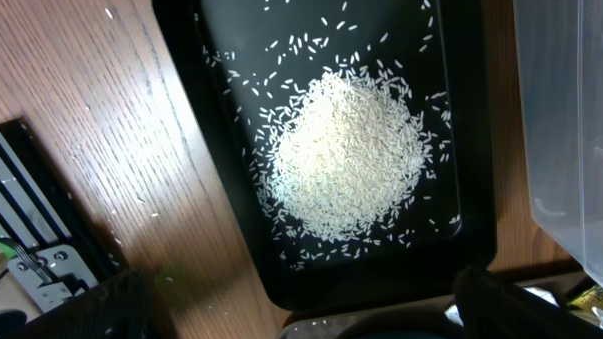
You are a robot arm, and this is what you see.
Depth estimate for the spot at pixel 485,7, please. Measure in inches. 8.7 in or so.
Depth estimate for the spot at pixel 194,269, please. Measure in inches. 12.5 in or so.
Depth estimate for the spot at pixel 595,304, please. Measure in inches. 11.8 in or so.
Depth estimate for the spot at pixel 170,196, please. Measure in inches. 11.2 in or so.
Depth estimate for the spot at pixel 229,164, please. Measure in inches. 10.0 in or so.
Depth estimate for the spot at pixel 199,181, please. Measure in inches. 11.0 in or so.
